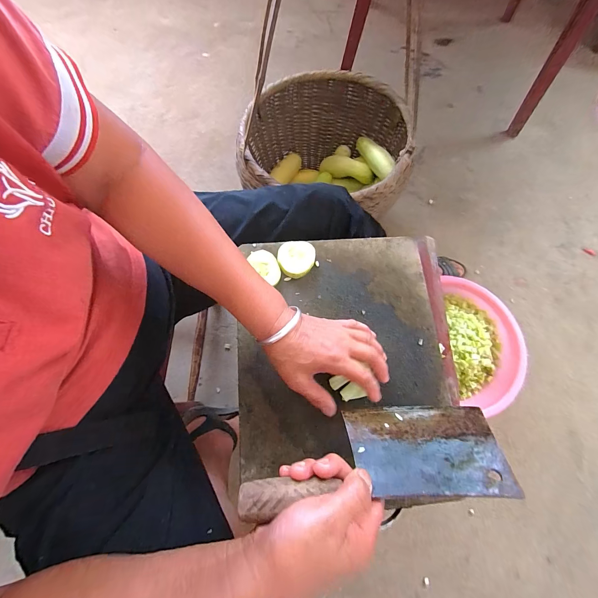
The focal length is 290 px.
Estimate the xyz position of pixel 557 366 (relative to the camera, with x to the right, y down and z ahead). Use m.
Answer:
(0.698, 0.182, 0.771)

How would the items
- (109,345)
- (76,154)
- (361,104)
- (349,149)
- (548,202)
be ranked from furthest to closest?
(548,202) → (349,149) → (361,104) → (109,345) → (76,154)

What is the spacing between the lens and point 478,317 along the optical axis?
0.73 m

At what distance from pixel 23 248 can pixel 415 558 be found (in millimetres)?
886

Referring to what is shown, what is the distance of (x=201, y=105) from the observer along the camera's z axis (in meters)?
1.04

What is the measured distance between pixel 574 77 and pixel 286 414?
1673mm

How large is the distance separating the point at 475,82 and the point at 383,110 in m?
0.69

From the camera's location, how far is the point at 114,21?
3.612 ft

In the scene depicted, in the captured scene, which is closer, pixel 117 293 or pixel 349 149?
pixel 117 293

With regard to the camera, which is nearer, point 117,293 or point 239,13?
point 117,293

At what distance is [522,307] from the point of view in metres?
0.82

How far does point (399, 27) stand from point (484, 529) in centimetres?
166.4

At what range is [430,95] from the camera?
1.06m

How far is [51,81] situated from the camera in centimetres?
17.5

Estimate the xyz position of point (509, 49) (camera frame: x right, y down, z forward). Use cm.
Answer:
(84.2, -99.7, 114.0)

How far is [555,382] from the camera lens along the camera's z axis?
754 millimetres

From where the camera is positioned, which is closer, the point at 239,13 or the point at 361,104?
the point at 361,104

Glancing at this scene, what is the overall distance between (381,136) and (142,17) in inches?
44.52

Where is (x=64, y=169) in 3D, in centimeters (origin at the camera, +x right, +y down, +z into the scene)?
(-17.5, -9.6, 21.3)

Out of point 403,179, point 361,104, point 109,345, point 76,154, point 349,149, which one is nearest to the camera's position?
point 76,154

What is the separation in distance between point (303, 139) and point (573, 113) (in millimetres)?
1033

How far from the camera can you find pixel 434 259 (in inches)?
17.81

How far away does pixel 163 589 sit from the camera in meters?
0.21
